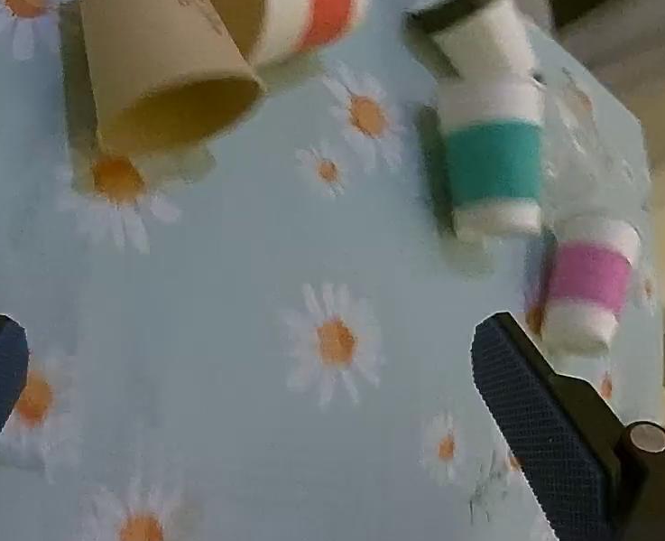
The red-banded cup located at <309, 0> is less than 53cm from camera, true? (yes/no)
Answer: Yes
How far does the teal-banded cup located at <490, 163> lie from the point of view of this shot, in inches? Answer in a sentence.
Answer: The teal-banded cup located at <490, 163> lies at roughly 12in from the camera.
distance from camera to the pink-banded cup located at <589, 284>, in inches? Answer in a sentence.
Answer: Measured from the camera, the pink-banded cup located at <589, 284> is 14in away.
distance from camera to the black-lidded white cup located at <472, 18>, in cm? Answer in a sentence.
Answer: The range from the camera to the black-lidded white cup located at <472, 18> is 33cm.
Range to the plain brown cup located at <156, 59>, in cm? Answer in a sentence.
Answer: The plain brown cup located at <156, 59> lies at roughly 18cm from the camera.
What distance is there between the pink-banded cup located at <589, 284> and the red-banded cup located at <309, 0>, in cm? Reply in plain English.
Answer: Straight-line distance, the pink-banded cup located at <589, 284> to the red-banded cup located at <309, 0>: 27cm.
